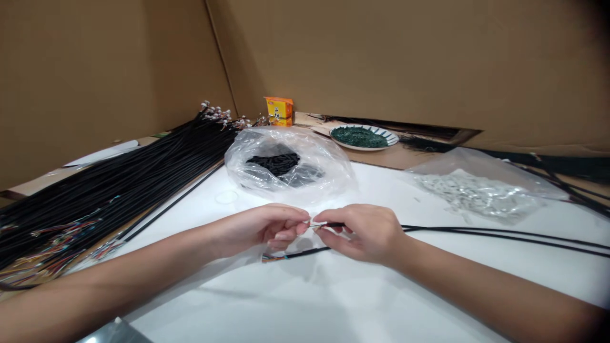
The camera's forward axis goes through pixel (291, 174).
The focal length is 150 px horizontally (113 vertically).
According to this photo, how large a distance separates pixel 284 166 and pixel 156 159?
260mm

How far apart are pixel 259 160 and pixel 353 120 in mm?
418

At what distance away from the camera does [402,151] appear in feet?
1.292

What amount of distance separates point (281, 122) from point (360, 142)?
0.256 m

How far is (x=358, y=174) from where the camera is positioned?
0.325m

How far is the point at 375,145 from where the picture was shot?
15.61 inches

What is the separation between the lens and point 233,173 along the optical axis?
0.254 metres

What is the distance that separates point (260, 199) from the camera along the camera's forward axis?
0.273 meters

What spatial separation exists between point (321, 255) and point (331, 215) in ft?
0.313

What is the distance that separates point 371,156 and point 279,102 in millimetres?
327

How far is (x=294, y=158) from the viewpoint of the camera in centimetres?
34.8

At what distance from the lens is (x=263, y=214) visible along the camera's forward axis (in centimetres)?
14.9

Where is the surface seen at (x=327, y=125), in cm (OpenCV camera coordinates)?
(12.4, -22.5, 51.8)

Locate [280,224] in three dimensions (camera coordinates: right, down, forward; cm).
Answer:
(-1.4, 8.3, 18.8)

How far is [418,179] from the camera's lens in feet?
1.001

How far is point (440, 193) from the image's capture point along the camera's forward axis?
0.896ft

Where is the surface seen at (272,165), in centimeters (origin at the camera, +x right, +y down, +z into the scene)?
(-4.2, -2.6, 32.8)
